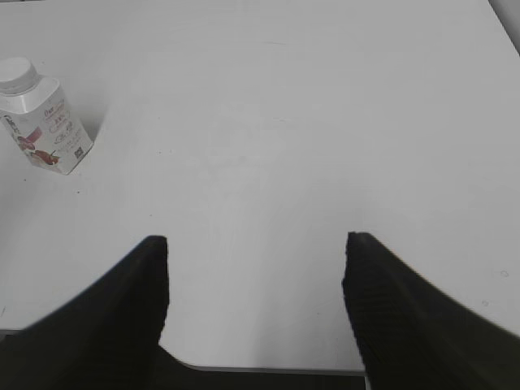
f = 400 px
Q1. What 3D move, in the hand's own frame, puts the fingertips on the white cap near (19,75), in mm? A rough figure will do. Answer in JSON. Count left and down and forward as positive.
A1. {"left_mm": 210, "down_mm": -10, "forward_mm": 276}

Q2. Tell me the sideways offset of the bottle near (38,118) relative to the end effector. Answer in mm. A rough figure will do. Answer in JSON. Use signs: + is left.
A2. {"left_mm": 202}

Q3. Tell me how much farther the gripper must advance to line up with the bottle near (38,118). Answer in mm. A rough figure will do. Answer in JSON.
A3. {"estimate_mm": 276}

